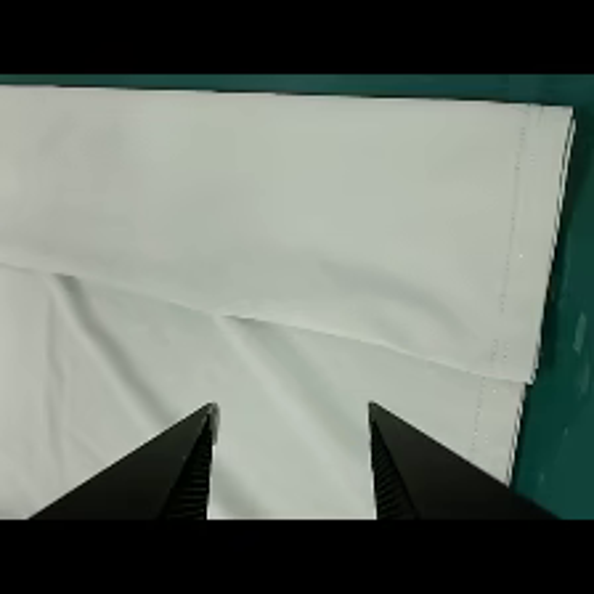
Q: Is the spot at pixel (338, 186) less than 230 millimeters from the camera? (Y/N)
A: N
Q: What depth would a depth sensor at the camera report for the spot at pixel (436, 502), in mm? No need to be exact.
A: The camera is 111 millimeters from the spot at pixel (436, 502).
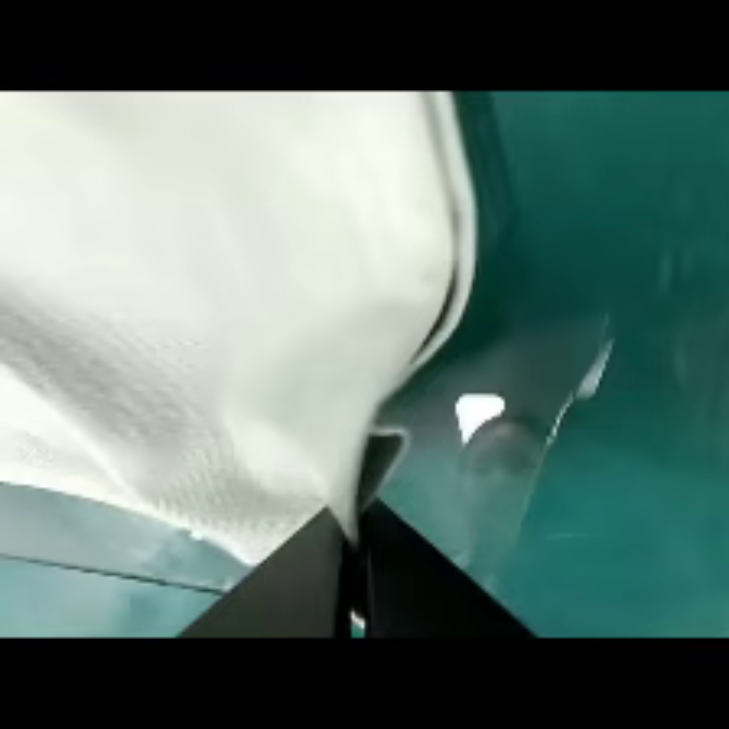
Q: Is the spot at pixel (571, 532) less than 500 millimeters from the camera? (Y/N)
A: Y
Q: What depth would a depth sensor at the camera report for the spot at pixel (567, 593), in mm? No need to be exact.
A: The camera is 262 millimeters from the spot at pixel (567, 593).
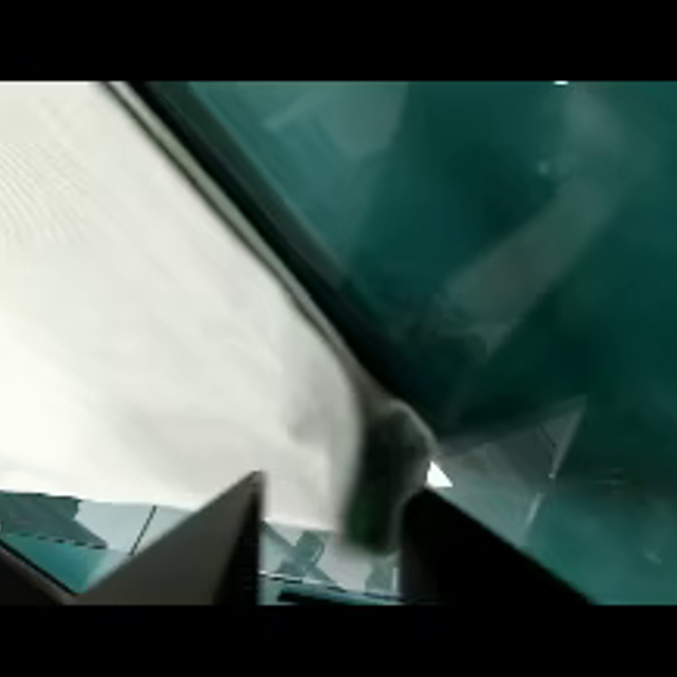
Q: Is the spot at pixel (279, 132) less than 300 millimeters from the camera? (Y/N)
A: Y
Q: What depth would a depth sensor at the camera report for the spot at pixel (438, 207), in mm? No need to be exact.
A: The camera is 135 millimeters from the spot at pixel (438, 207).
